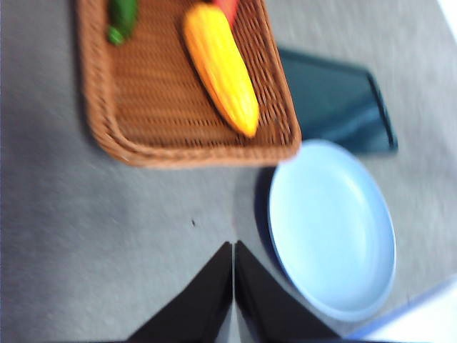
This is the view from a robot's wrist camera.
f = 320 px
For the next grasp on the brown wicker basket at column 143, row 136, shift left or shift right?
left
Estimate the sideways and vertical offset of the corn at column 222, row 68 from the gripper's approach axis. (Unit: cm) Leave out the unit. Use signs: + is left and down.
(+1.2, -5.5)
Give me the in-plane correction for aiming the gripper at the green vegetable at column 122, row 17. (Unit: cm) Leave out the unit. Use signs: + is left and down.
(+10.0, -9.8)
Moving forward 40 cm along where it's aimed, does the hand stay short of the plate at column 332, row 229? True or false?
False
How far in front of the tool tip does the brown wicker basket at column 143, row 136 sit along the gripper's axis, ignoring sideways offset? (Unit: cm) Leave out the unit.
18.3
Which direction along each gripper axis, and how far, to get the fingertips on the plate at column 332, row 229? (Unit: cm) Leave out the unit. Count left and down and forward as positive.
(-12.0, +13.5, +24.4)
